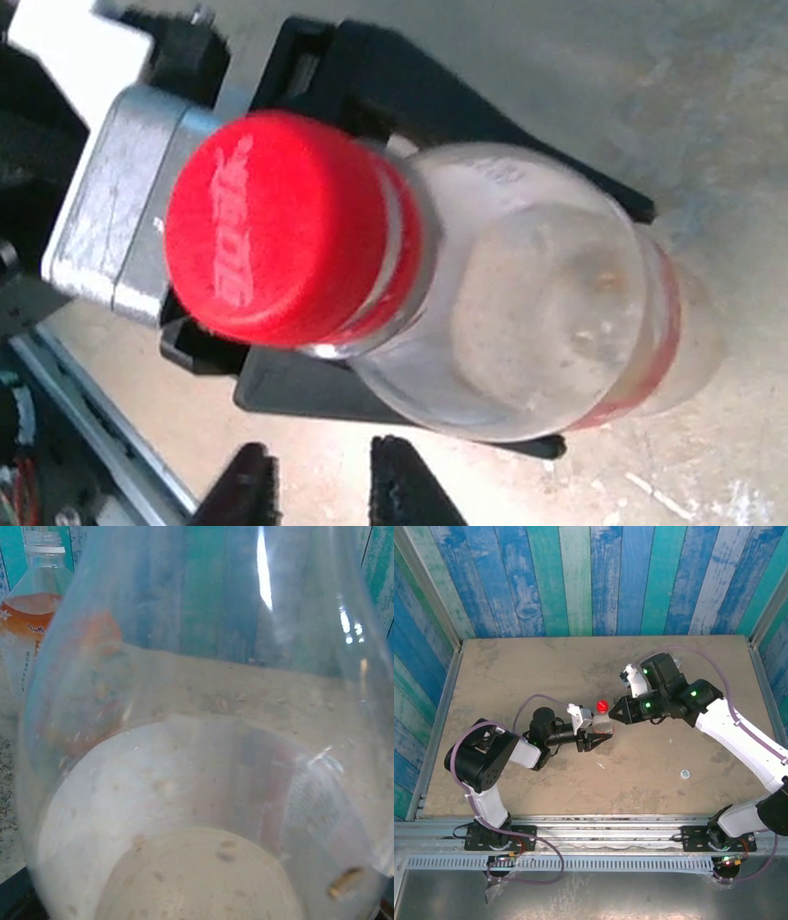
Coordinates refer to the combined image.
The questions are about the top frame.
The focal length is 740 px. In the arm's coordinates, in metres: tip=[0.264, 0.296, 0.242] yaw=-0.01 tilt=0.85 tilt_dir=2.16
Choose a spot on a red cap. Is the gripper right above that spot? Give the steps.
Red cap: pixel (270, 226)
Spot straight below the gripper: (463, 446)
Error right in the image ≈ 0.002 m
Error up in the image ≈ 0.031 m
Image right, in the arm's axes = (cos(yaw), sin(yaw)) = (cos(-0.01), sin(-0.01)) = (1.000, -0.010)
Image up, in the arm's axes = (-sin(yaw), cos(yaw)) = (0.010, 1.000)
Move = error right · image right + error up · image up = 0.002 · (1.000, -0.010) + 0.031 · (0.010, 1.000) = (0.002, 0.031) m
New position = tip + move = (0.264, 0.296) + (0.002, 0.031) = (0.266, 0.327) m
Distance to move = √(0.002² + 0.031²) = 0.031 m
Lined up (within 0.02 m)? 0.031 ≥ 0.02, so no
